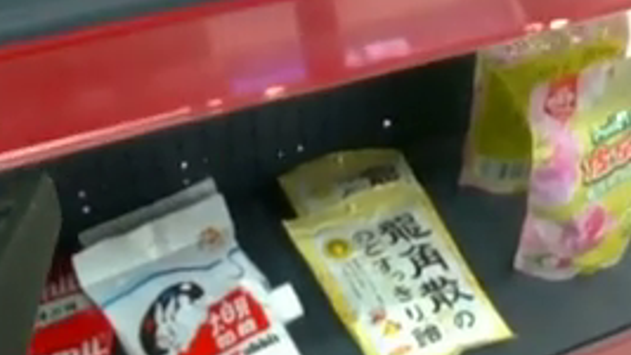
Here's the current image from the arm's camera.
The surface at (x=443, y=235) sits 0.71 metres from the camera.
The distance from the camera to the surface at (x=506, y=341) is 0.66 metres.
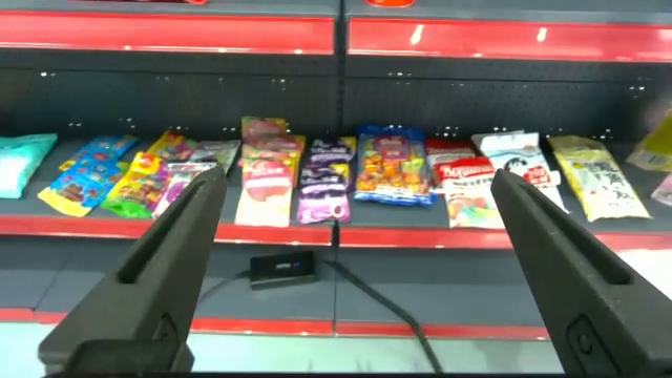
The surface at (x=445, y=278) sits 1.06 metres from the camera.
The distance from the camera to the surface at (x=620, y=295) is 0.08 metres.
